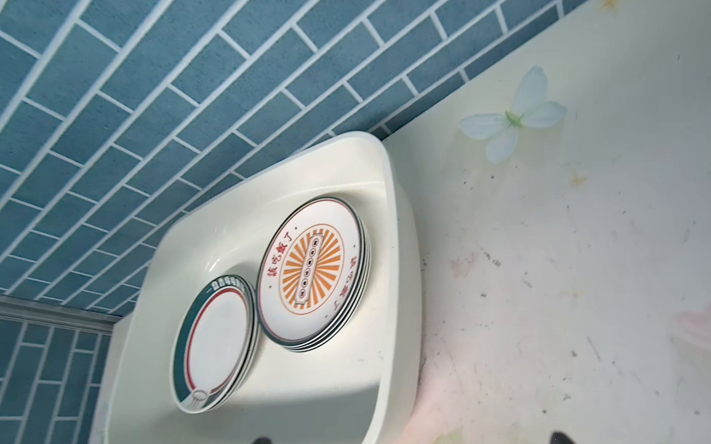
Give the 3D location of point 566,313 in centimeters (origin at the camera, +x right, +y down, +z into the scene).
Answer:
(17.9, 7.3, 26.8)

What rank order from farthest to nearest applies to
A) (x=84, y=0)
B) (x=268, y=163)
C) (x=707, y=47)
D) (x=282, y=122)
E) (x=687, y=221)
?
1. (x=268, y=163)
2. (x=282, y=122)
3. (x=84, y=0)
4. (x=707, y=47)
5. (x=687, y=221)

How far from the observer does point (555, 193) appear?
0.313 metres

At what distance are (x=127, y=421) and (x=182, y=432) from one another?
0.069 m

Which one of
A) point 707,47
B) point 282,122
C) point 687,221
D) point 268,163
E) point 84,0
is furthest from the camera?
point 268,163

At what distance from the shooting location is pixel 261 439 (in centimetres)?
9.6

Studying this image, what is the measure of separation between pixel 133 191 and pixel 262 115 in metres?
0.241

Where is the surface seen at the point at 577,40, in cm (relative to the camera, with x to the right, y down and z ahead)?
(24.2, -18.4, 36.5)

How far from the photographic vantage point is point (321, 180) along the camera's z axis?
47.6 cm

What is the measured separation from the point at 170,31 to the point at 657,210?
19.11 inches

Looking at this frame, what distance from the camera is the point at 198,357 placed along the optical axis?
538mm

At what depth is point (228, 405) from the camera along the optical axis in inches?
19.26

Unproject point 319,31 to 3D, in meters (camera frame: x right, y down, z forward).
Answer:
(-0.036, -0.195, 0.413)

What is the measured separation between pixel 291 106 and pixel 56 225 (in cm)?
42.7

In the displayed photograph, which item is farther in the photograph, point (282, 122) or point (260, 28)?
point (282, 122)

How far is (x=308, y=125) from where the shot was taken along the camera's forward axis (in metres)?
0.511

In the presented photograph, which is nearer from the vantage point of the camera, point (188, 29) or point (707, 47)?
point (707, 47)

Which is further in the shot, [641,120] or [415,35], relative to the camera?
[415,35]

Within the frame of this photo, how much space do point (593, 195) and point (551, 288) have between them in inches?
3.49

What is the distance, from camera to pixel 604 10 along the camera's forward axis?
0.359 metres

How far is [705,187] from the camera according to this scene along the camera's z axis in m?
0.241

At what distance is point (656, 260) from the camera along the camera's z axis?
0.243 meters

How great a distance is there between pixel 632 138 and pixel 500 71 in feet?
0.579
